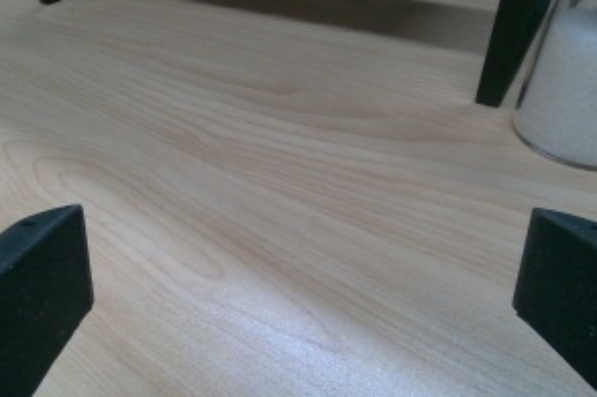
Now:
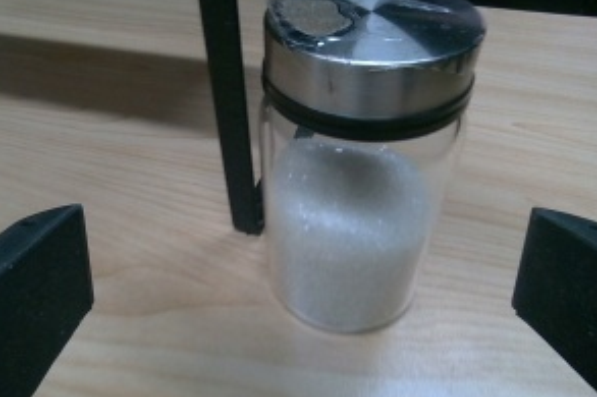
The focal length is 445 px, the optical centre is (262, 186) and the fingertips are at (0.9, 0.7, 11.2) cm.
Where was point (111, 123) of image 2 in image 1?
[343, 32]
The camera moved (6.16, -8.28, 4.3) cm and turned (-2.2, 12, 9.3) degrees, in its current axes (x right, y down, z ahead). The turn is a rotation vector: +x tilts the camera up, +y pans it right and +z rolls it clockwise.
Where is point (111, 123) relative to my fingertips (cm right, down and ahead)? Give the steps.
Match in image 1: (343, 32)
Lens distortion: small
Corrected for the turn = (343, 32) rotated by (2.2, -12, -9.3) degrees = (222, 11)
Parallax in y = 11 - 123 = -112 px
Pixels from centre = 11 - 186 = -175 px
Depth = (focal length · move down - pixels from centre · move ahead) / parallax = (445 · (-8.28) - (-175) · 4.3) / (-112) = (-3684.6 - (-752.5)) / (-112) = -2932.1 / (-112) = 26.2 cm
Right of the camera = (x - centre x) · depth / focal length = (111 - 262) · 26.2 / 445 = -8.9 cm
Down from the camera = (y - centre y) · depth / focal length = (123 - 186) · 26.2 / 445 = -3.7 cm
From the fingertips = (right, down, depth) - fingertips = (-8.9, -3.7, 26.2) - (0.9, 0.7, 11.2) = (-9.8, -4.4, 15.0) cm
Between the fingers? no
